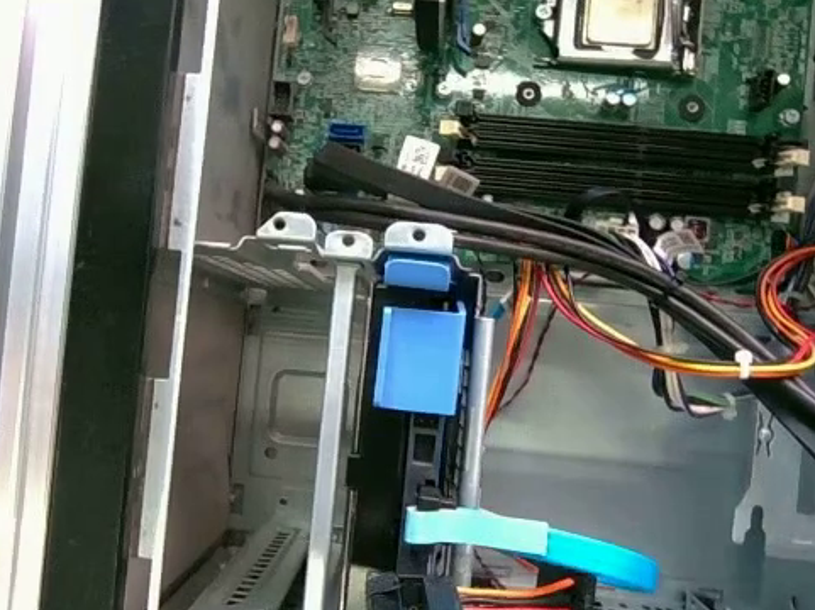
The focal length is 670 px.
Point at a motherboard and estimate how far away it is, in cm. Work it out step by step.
Location: (534, 65)
Edge pixels: (277, 52), (804, 107)
Size in pixels = √((804 - 277)² + (107 - 52)²) = 530 px
Real size ≈ 24.4 cm
Distance from the camera = focal length × real size / size in pixels = 670 × 24.4 / 530 = 30.8 cm
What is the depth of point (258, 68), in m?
0.291
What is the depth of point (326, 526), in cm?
17.5
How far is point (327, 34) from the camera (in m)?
0.313
